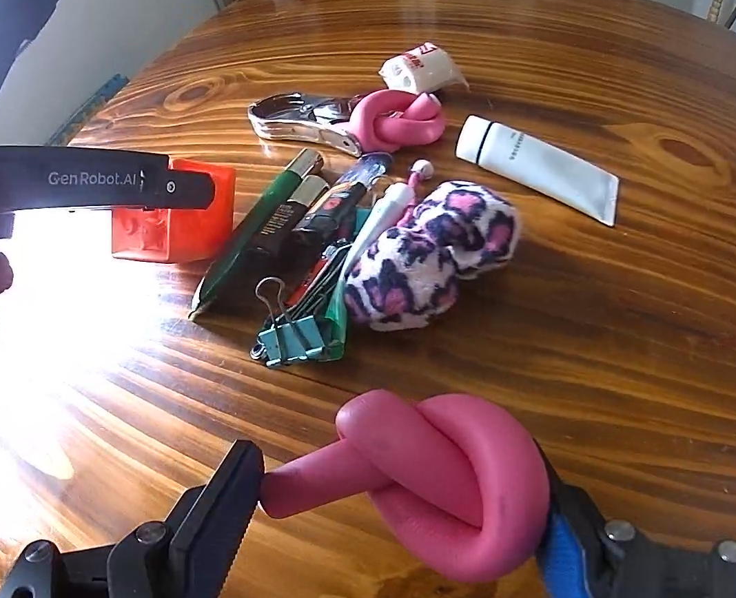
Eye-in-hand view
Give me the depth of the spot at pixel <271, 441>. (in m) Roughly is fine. I'd estimate 0.18 metres.
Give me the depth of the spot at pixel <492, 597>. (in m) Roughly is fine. I'd estimate 0.13 metres.
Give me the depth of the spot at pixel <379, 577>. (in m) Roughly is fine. I'd estimate 0.14 metres.
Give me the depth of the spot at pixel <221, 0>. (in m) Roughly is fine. I'd estimate 1.44 metres.
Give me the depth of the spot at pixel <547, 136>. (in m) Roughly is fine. I'd estimate 0.26 metres.
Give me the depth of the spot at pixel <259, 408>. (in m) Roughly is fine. I'd estimate 0.19 metres.
